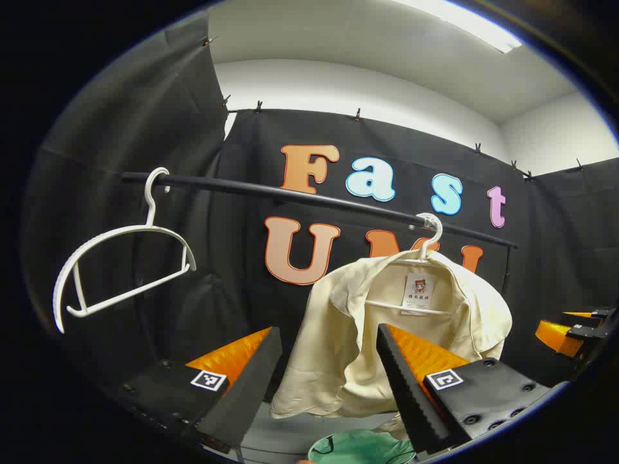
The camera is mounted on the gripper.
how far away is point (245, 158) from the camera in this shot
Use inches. About 40.2 in.
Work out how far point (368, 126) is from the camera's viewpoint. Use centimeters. It's about 100.6 cm away.
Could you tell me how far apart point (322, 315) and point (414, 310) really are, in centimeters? Just about 17.0 cm.
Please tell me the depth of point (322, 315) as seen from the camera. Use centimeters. I'd estimate 35.5 cm.
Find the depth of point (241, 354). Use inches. About 3.8 in from the camera.
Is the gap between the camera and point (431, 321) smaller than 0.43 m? Yes.
